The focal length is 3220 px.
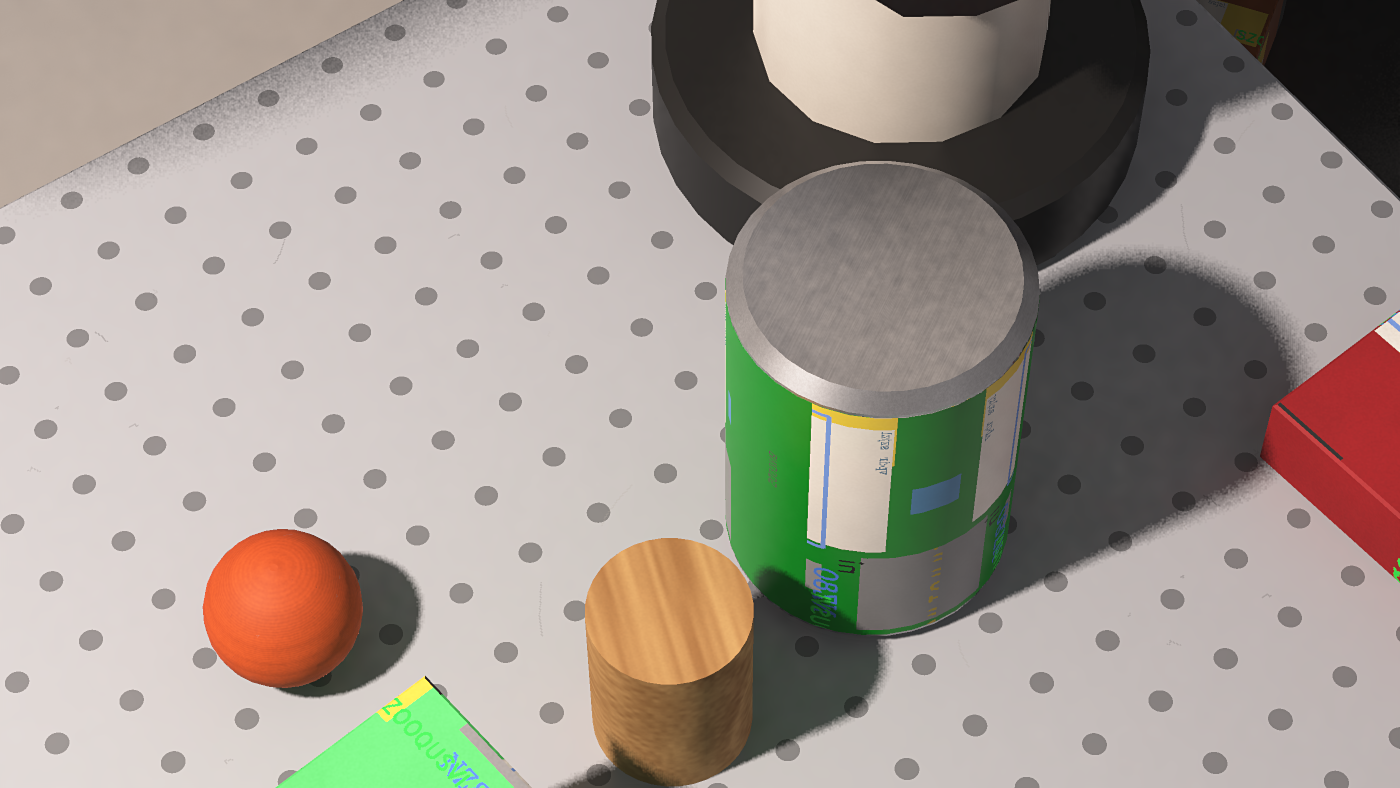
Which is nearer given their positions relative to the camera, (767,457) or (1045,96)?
(767,457)

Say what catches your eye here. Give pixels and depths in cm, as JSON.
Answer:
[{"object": "cylinder", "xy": [670, 661], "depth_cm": 76.3}]

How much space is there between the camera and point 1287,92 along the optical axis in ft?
3.037

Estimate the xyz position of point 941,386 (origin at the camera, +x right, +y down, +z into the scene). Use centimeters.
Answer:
(5.5, -0.2, 73.8)

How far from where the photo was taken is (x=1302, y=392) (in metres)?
0.837

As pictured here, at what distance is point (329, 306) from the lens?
2.907 ft

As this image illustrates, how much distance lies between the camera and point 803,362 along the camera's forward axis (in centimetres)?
74.1

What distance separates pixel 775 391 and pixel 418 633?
136mm

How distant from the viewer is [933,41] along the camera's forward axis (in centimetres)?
83.7

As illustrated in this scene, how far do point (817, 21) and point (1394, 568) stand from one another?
0.676 ft

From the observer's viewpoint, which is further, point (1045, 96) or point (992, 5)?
point (1045, 96)

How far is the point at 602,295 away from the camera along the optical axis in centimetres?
88.7

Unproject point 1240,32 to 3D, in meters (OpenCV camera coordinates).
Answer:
(0.319, -0.213, 1.901)

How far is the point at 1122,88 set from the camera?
34.72 inches

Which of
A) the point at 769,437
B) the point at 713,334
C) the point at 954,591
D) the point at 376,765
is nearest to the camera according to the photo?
the point at 376,765

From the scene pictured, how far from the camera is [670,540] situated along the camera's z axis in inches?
30.78

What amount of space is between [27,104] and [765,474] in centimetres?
128.0

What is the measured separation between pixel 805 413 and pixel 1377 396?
17.6cm
